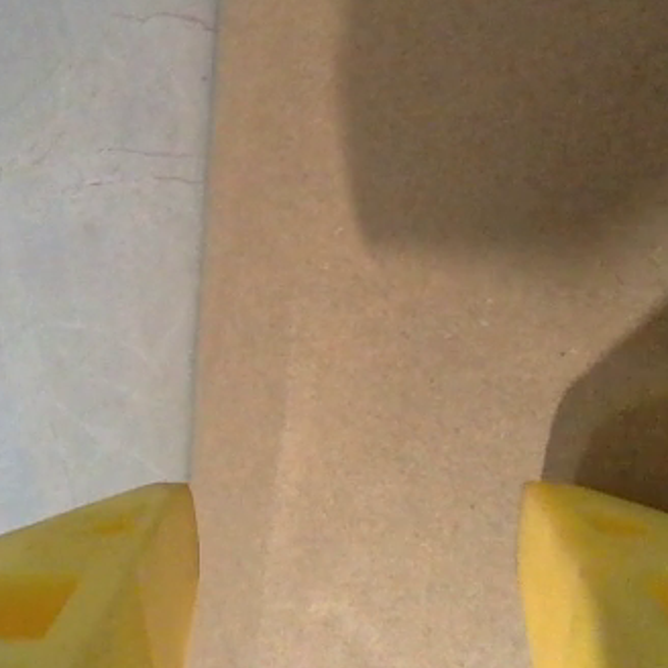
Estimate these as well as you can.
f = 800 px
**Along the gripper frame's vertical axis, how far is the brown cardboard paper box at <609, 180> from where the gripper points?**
Shift 0.04m up.

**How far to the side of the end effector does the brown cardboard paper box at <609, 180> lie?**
Around 0.03m to the right.

